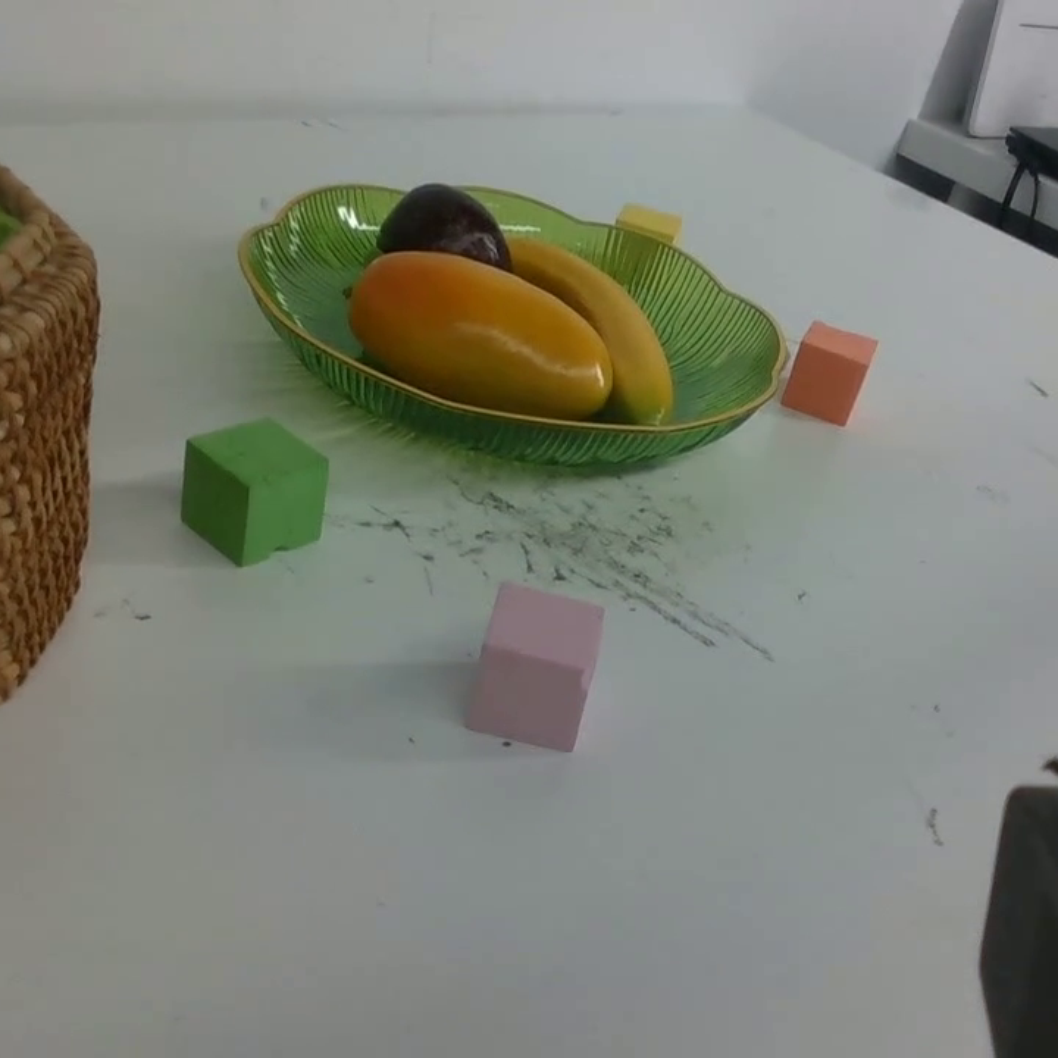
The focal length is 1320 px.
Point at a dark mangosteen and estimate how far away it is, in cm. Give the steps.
Location: (441, 225)
Opposite edges: (387, 215), (502, 231)
Size in the image = √((502 − 387)² + (231 − 215)²) = 116 px
Physical size ≈ 5.4 cm
Depth = focal length × physical size ÷ size in the image = 1320 × 5.4 ÷ 116 = 61.4 cm
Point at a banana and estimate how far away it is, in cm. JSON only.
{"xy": [609, 318], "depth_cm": 59.3}
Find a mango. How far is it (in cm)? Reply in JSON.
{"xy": [478, 332], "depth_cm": 54.8}
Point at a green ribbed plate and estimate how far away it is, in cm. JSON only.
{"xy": [720, 344], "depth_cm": 65.6}
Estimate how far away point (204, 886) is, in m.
0.34
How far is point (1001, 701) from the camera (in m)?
0.52
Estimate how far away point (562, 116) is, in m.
1.05
